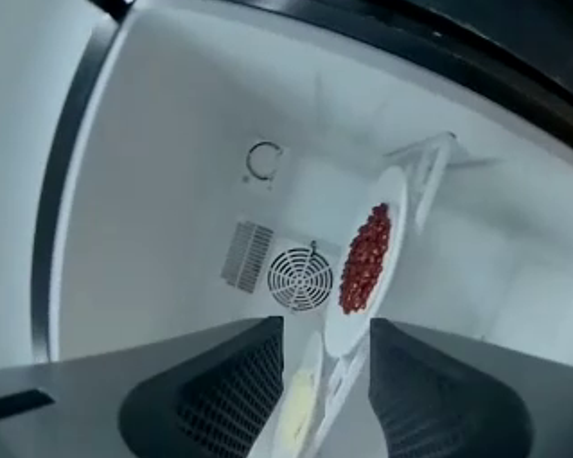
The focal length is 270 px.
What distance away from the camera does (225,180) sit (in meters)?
0.323

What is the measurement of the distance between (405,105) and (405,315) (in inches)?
11.76

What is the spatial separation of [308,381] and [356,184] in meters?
0.220

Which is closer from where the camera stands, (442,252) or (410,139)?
(410,139)

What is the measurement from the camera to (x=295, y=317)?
35.1 cm

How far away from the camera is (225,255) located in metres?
0.349

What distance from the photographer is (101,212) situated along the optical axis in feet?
0.525

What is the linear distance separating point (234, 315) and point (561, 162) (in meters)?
0.374

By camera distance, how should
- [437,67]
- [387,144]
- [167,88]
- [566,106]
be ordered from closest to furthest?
[566,106] < [437,67] < [167,88] < [387,144]

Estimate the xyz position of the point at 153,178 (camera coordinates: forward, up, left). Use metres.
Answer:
(0.197, 0.036, 0.102)

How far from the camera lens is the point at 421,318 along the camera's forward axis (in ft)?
1.114

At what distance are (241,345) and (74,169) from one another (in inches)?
5.18

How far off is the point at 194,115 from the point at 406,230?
0.596 ft

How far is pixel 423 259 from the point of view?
1.072 ft

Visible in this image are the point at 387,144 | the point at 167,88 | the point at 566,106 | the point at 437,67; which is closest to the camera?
the point at 566,106

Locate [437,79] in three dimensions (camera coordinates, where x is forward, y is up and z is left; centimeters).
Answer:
(10.2, 6.9, -7.0)

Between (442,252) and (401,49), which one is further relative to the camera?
(442,252)

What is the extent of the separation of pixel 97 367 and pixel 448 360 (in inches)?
3.61

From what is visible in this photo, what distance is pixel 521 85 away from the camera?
0.228ft

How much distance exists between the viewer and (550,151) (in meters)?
0.101

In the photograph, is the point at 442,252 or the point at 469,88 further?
the point at 442,252

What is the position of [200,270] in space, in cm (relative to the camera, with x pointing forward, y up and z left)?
(34.8, -5.4, 11.0)

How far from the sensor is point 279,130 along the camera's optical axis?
0.985ft
